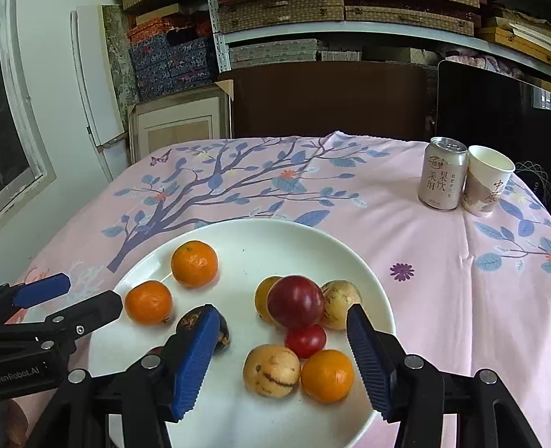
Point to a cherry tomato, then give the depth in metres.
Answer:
(305, 340), 0.176 metres

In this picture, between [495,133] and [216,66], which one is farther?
[216,66]

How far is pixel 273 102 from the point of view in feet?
3.550

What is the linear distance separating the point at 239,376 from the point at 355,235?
202 mm

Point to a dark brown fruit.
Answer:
(191, 319)

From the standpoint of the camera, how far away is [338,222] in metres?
0.330

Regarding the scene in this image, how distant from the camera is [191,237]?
28.4 centimetres

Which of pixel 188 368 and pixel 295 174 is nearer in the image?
pixel 188 368

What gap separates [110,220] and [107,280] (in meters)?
0.156

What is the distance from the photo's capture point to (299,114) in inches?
42.31

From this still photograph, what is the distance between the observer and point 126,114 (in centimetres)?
129.6

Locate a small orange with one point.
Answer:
(327, 375)

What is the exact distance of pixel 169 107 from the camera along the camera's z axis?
1178 millimetres

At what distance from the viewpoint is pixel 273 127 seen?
1.135 metres

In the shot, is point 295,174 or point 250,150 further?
point 250,150

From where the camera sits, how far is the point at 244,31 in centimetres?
94.8

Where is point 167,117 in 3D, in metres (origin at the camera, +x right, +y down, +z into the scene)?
(-0.545, -0.540, 1.202)

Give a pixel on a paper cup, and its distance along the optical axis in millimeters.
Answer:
[486,181], 264 millimeters

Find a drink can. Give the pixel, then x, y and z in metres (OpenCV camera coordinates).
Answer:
[443, 173], at (0.215, -0.068, 0.295)

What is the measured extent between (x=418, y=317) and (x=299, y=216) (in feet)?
0.645

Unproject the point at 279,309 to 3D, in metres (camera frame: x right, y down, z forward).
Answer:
(0.002, 0.056, 0.170)

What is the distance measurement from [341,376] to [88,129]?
4.998ft
